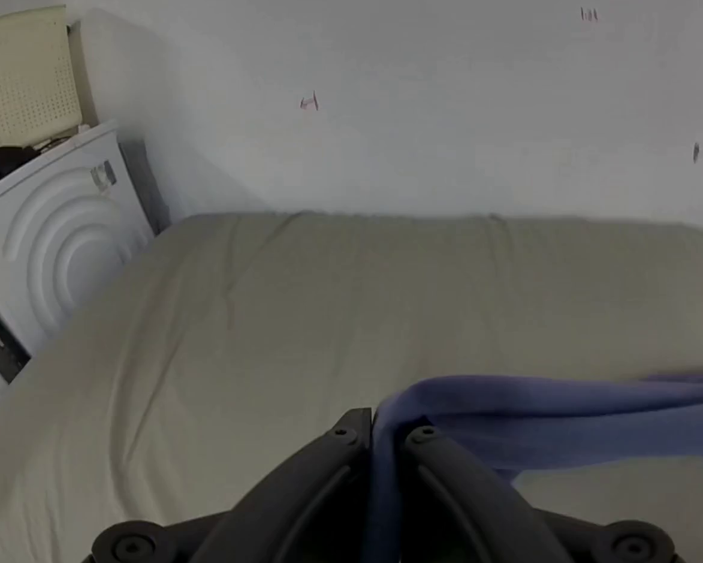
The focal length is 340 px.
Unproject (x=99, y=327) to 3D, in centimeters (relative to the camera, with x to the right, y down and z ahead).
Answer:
(-51.2, 9.8, 57.3)

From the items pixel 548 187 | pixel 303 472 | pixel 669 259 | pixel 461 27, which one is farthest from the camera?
pixel 548 187

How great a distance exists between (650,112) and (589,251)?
0.441 m

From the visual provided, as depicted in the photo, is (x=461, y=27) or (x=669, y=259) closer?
(x=669, y=259)

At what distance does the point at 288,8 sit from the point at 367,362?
78.9cm

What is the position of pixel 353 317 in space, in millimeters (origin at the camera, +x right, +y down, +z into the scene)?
(3, 51, 485)

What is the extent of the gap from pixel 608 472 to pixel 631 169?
2.439 feet

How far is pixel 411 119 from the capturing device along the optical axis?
2.373ft

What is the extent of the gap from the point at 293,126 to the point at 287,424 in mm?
725

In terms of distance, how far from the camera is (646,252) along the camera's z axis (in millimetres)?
457

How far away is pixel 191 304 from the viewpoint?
0.581m

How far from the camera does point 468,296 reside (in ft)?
1.552

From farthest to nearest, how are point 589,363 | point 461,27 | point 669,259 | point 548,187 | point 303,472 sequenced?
point 548,187
point 461,27
point 669,259
point 589,363
point 303,472

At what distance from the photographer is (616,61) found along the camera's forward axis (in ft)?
1.591

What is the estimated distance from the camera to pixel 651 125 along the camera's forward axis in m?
0.533

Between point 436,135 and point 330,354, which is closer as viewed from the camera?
point 330,354

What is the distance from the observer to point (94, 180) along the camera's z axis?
2.516 feet

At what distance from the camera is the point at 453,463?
0.075 meters

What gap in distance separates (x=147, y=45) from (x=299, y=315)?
0.964 meters

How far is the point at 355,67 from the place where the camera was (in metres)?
0.683

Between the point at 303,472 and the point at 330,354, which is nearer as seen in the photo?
the point at 303,472

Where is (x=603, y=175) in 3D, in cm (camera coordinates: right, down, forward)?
(60.7, -25.4, 64.8)

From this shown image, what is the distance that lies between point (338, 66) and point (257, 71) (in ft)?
0.724
